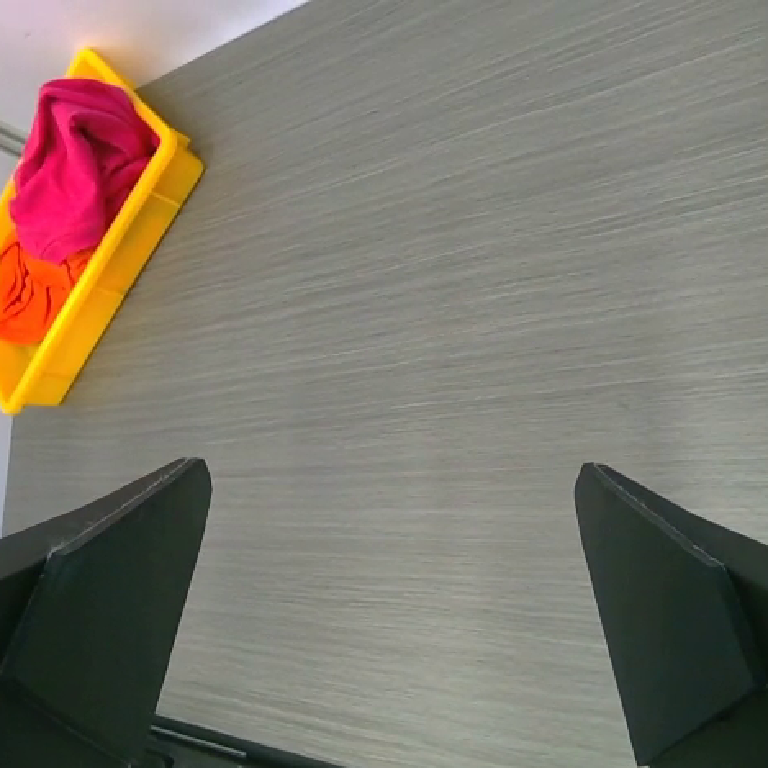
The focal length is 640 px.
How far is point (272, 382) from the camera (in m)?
0.590
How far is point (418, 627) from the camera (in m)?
0.480
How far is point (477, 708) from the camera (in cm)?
44.8
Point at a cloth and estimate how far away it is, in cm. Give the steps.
Location: (90, 146)
Edges: (54, 261), (109, 84)
Span in the image = sqrt((109 - 54)^2 + (261 - 84)^2) = 185 px
Real span: about 19.0 cm
Depth = focal length * real span / span in the image = 640 * 19.0 / 185 = 65.7 cm
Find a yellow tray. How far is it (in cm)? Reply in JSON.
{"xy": [40, 372], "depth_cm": 71.1}
